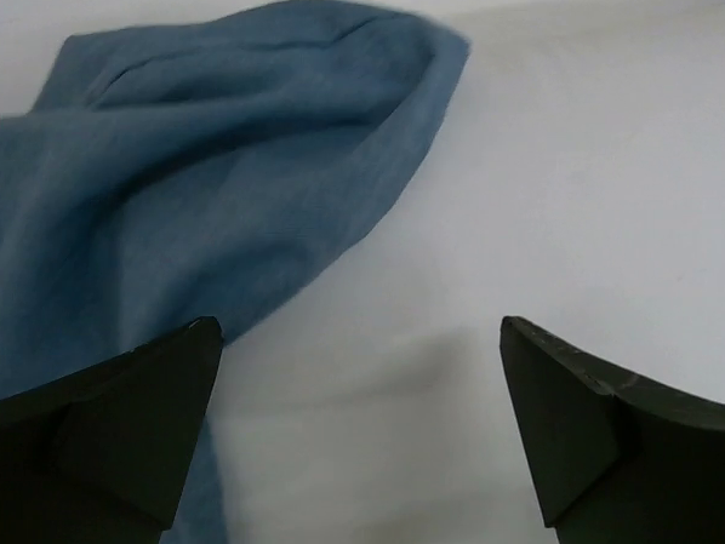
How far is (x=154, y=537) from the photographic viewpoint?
0.359 ft

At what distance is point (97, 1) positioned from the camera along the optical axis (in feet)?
0.957

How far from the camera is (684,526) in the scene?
0.212 feet

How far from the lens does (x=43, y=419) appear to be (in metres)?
0.075

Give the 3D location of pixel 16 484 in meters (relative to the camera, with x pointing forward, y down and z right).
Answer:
(0.068, 0.030, -0.049)

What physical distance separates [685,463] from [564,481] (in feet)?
0.146

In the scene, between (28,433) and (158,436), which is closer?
(28,433)

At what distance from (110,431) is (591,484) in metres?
0.092

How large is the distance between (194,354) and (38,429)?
0.202 ft

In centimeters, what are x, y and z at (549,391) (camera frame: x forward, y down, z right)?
(10.8, 2.8, 4.3)

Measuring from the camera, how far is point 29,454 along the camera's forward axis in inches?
2.80

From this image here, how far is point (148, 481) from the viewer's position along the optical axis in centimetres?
10.6

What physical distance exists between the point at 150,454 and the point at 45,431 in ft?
0.122

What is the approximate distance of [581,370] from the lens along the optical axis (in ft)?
0.314

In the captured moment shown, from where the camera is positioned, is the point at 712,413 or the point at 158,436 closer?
the point at 712,413

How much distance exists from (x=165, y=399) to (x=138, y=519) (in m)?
0.026

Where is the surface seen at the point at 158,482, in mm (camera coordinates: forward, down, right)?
(111, 49, -48)

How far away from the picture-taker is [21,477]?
6.9 cm

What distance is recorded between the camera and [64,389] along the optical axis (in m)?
0.092

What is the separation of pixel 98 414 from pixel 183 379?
0.038 m
